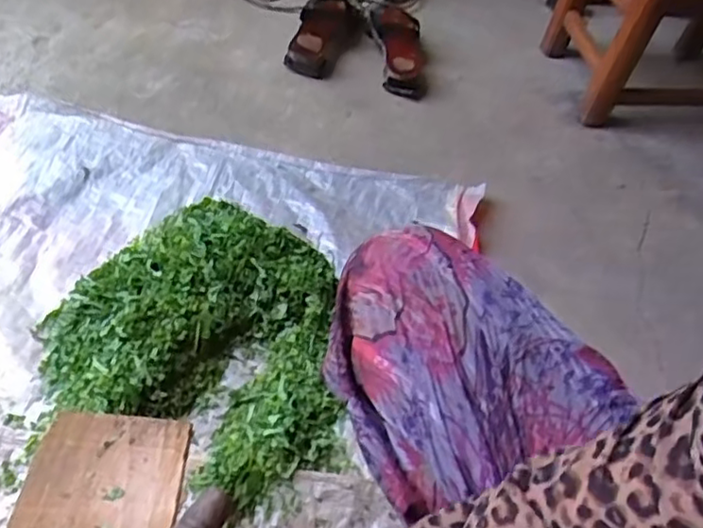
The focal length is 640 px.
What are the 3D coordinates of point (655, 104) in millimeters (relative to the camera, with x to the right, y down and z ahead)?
(645, -340, 1380)

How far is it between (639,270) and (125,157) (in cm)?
88.5

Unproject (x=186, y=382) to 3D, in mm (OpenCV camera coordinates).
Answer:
(-206, 147, 802)

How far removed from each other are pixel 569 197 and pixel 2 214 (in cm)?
96.9

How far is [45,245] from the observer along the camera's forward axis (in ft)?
3.058

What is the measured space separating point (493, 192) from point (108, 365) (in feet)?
2.531

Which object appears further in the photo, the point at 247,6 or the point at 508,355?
the point at 247,6

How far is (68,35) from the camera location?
4.113ft

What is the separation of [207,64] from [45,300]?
2.108 ft

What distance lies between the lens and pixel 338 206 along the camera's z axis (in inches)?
42.41

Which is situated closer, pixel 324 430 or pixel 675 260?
pixel 324 430

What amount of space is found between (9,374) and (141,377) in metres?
0.183

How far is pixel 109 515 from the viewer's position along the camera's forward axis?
0.552m

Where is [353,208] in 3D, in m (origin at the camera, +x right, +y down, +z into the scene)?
(0.004, -0.094, 1.087)

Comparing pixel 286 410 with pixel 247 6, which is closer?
pixel 286 410

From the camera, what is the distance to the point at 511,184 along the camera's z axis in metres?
1.261

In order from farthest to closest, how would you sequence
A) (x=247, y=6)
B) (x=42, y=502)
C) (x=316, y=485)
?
(x=247, y=6) → (x=316, y=485) → (x=42, y=502)

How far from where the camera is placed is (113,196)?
1.023 metres

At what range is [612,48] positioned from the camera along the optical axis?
1.281 m

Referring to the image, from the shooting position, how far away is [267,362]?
0.859 metres

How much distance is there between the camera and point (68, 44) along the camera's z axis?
1243 millimetres

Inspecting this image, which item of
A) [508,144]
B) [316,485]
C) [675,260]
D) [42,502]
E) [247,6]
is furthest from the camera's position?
[247,6]

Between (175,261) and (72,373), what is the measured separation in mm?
189
